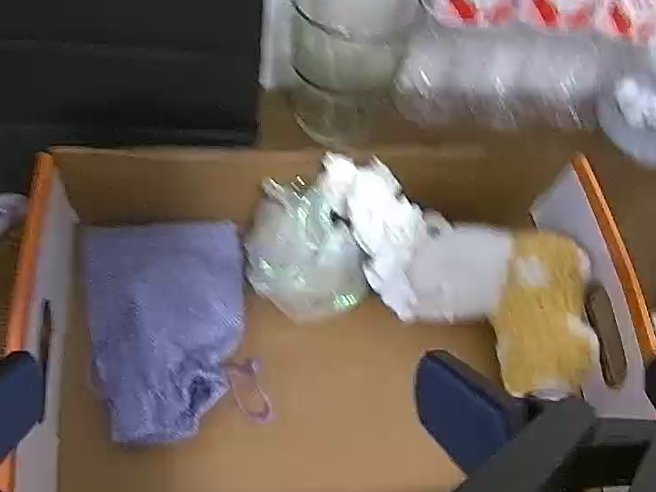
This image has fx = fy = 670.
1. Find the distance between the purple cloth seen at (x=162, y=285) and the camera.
Approximately 37.9 centimetres
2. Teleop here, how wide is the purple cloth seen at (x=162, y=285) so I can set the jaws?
Approximately 8.6 centimetres
